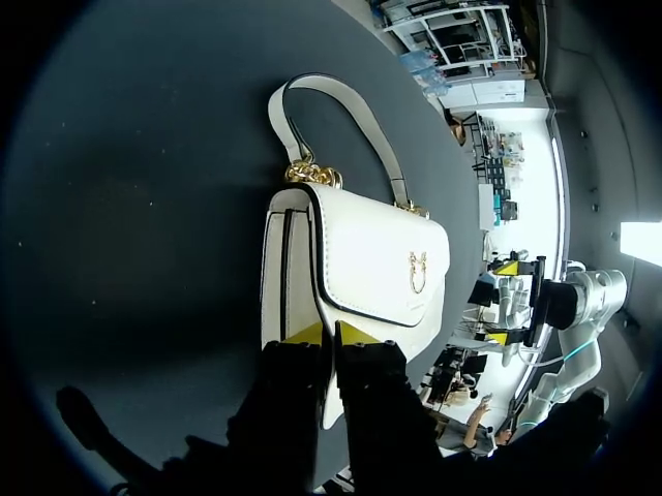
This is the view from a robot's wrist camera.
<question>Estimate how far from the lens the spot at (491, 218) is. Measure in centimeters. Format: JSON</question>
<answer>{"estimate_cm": 116.8}</answer>
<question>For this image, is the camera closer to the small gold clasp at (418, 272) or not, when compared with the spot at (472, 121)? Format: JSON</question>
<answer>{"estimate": true}</answer>
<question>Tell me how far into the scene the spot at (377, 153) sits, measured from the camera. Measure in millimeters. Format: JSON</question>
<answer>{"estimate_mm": 212}</answer>
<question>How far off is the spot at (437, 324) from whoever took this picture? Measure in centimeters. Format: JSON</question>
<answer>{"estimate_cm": 21.0}</answer>
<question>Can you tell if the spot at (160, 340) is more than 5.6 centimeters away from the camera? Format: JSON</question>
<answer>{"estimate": true}</answer>
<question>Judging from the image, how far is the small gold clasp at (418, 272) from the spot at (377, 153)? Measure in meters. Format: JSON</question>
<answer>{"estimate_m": 0.132}</answer>
